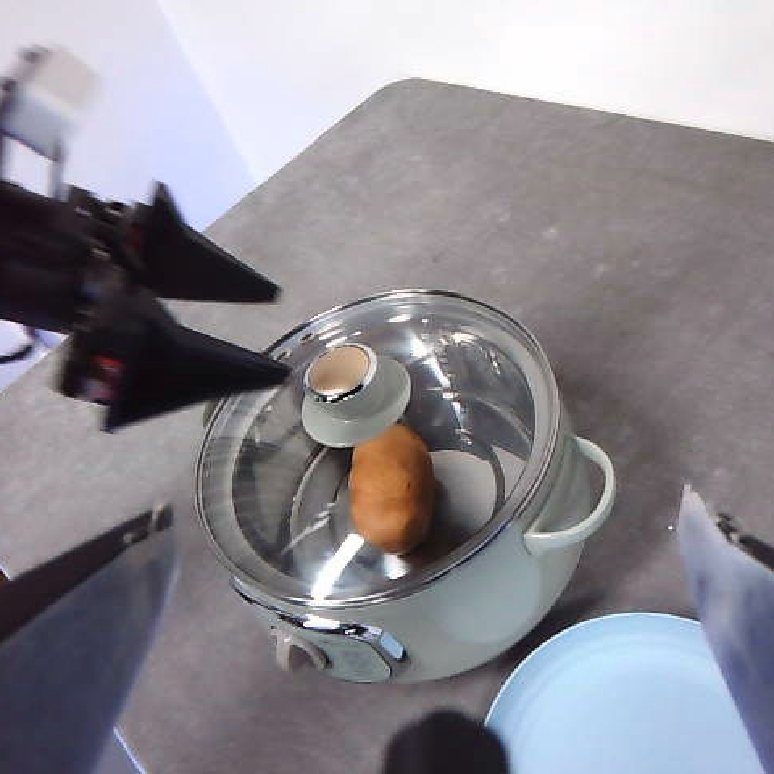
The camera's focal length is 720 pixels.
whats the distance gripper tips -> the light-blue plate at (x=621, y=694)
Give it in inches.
14.5 inches.
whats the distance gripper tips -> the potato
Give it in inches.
13.4 inches.
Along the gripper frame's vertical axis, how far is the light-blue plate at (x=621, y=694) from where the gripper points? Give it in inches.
Down by 10.4 inches.
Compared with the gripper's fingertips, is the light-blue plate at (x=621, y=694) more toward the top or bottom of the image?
Bottom.
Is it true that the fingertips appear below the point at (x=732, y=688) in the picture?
No.
